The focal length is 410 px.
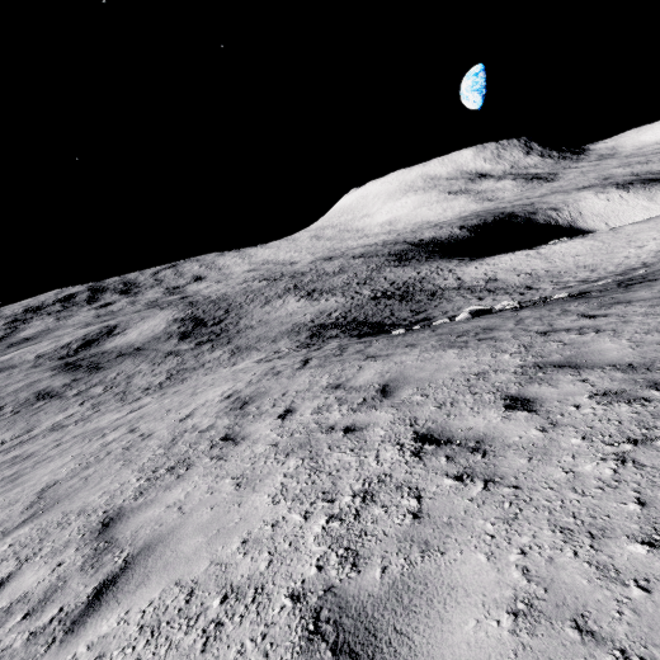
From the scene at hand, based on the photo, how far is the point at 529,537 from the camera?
2289 millimetres

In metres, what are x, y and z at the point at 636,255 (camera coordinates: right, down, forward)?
(25.89, -6.23, 32.66)

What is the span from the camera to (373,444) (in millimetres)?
4401

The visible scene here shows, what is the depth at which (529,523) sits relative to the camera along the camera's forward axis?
2398 millimetres

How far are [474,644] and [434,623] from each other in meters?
0.22

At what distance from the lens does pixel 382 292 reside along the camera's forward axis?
178 feet

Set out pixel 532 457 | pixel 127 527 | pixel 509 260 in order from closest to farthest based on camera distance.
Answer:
pixel 532 457 < pixel 127 527 < pixel 509 260

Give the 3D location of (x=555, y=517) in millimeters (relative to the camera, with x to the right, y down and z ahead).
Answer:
(1350, 1119, 2375)

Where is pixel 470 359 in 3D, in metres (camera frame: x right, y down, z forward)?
(2.32, 0.49, 6.55)

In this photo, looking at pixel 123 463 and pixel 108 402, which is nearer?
pixel 123 463

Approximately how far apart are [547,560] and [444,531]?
2.14 feet

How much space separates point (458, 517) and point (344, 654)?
3.57ft

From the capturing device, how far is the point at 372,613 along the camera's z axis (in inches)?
86.0

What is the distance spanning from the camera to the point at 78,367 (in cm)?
5065

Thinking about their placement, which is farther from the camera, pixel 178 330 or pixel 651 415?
pixel 178 330

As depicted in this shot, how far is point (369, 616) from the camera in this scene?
2.17 meters

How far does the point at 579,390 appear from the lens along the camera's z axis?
4.02 metres

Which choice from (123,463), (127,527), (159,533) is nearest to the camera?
(159,533)

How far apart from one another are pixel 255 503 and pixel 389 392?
2748 millimetres

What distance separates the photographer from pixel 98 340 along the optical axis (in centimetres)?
7187

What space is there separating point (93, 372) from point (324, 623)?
164 ft

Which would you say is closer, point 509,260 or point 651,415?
point 651,415

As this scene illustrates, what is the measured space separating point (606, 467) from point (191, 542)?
3459 mm
